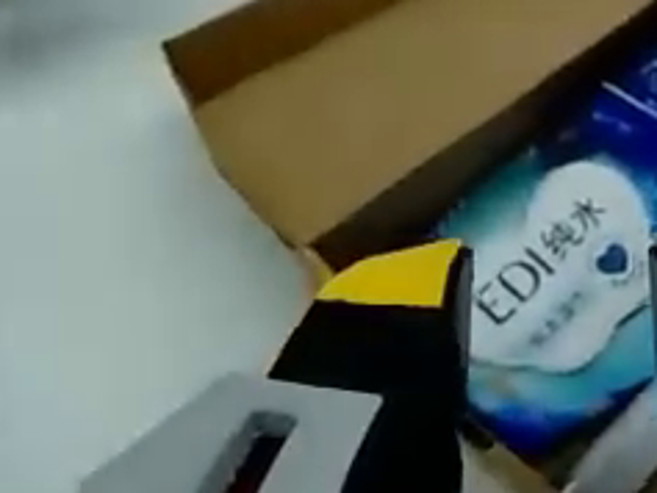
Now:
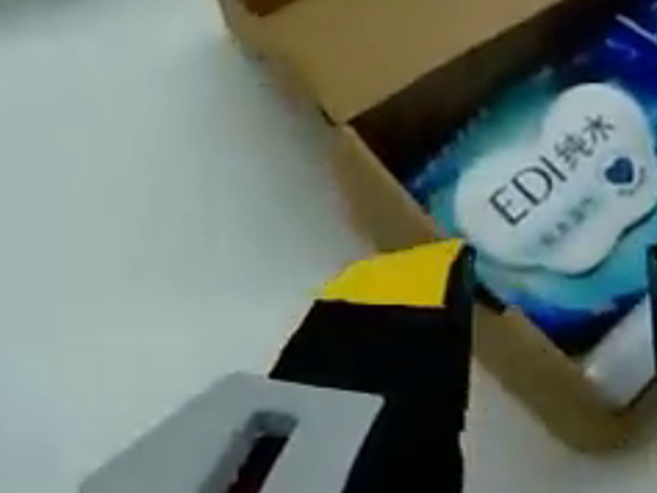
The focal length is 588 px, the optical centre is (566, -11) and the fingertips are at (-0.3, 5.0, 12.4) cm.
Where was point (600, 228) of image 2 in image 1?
[591, 324]
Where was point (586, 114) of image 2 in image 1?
[574, 198]
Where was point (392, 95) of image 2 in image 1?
[360, 208]
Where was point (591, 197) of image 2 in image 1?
[581, 291]
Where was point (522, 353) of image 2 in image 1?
[508, 464]
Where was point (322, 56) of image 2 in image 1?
[282, 154]
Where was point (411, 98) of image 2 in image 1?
[376, 203]
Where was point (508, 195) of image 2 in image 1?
[493, 293]
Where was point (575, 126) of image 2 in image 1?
[562, 212]
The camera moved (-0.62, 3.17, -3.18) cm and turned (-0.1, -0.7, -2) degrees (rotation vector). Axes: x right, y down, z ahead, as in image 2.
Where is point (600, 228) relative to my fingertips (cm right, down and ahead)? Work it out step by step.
Same point in image 1: (591, 324)
Lens distortion: too large to triangulate
Depth ≈ 25.4 cm
Right of the camera ≈ 1.5 cm
Down from the camera ≈ 11.0 cm
Offset = (right, down, depth) − fingertips = (1.5, 11.0, 25.4) − (-0.3, 5.0, 12.4) = (1.8, 6.0, 13.0) cm
Is that point where the fingertips would close? no
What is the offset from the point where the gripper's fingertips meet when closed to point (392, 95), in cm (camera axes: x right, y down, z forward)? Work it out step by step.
Same point in image 1: (360, 208)
Lens distortion: too large to triangulate
Depth ≈ 22.4 cm
Right of the camera ≈ -7.0 cm
Down from the camera ≈ 4.2 cm
Offset = (right, down, depth) − fingertips = (-7.0, 4.2, 22.4) − (-0.3, 5.0, 12.4) = (-6.7, -0.8, 10.0) cm
Is that point where the fingertips would close? no
